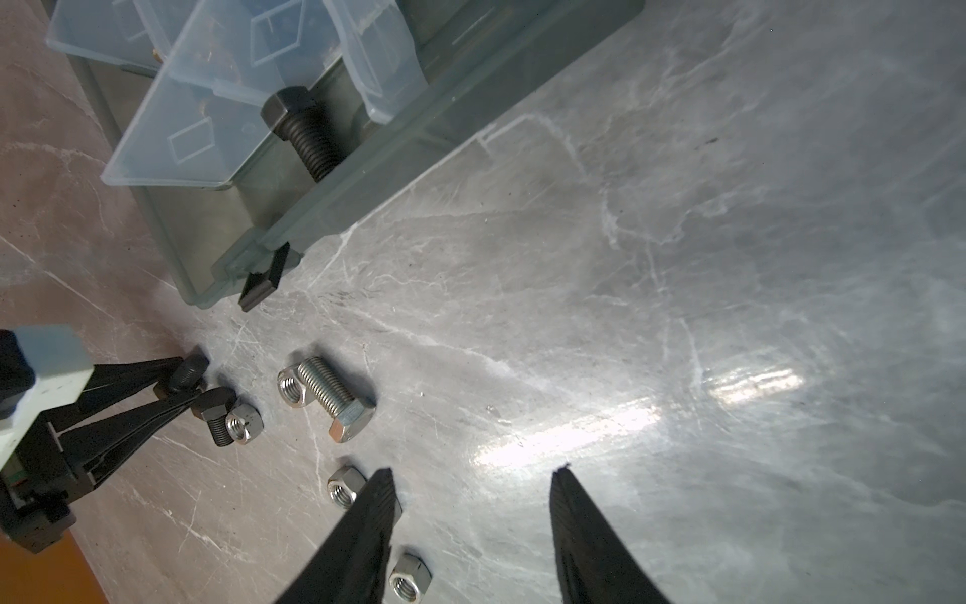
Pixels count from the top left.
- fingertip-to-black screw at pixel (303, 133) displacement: left 0.081m, up 0.080m, forward 0.110m
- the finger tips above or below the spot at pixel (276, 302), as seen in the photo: below
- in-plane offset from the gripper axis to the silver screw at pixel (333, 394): left 0.083m, down 0.049m
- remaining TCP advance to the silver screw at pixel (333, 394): 0.090m
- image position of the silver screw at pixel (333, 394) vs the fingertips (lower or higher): higher
